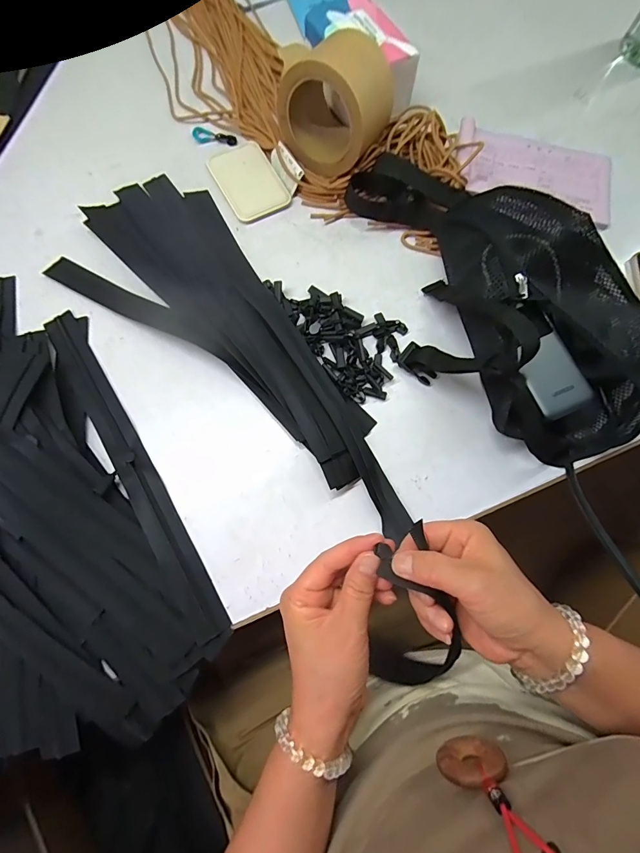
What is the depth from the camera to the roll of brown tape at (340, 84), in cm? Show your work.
Opposite edges: (336, 31), (336, 177)
Actual size across the view: about 15.8 cm
Size in the image = 177 - 31 = 146 px
Focal length: about 390 px
Distance = focal length * actual size / size in the image = 390 * 15.8 / 146 = 42.2 cm
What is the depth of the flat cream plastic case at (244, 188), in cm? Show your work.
Opposite edges: (230, 148), (270, 215)
Actual size across the view: about 9.2 cm
Size in the image = sqrt((270 - 230)^2 + (215 - 148)^2) = 78 px
Distance = focal length * actual size / size in the image = 390 * 9.2 / 78 = 46.0 cm
